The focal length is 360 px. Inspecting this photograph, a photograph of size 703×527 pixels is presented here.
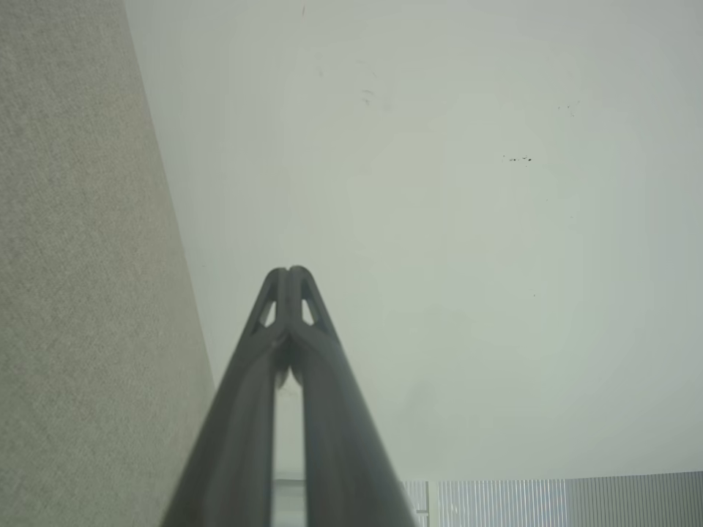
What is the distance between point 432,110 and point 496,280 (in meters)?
0.38

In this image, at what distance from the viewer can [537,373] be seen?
38.31 inches

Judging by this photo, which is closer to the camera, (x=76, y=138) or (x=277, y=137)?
(x=76, y=138)

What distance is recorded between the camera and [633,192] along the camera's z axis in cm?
67.2

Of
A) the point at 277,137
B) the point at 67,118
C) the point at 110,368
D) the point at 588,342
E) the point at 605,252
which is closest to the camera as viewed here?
the point at 67,118

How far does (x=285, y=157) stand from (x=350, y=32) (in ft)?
0.64

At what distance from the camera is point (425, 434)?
1.11 m

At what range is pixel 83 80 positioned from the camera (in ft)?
0.67

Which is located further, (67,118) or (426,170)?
(426,170)

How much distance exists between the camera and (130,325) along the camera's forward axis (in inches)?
10.25

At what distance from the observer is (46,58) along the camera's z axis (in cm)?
16.8

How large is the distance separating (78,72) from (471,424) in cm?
116.8

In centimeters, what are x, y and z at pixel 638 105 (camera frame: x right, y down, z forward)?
(43.6, -24.2, 57.3)

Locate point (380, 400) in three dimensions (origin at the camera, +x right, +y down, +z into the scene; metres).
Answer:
(0.074, 0.364, 0.978)

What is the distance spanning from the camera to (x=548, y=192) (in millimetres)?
657

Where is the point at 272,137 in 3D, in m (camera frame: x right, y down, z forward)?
(-0.121, -0.193, 0.533)

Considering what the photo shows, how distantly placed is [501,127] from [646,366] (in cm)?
78.1

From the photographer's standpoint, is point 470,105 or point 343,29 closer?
point 343,29

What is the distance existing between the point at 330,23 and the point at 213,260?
0.44 meters

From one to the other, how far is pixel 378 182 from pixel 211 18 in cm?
33.8

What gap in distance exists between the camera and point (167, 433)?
329 millimetres

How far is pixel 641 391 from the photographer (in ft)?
3.28

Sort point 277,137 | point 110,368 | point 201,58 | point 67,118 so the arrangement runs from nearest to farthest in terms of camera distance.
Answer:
1. point 67,118
2. point 110,368
3. point 201,58
4. point 277,137
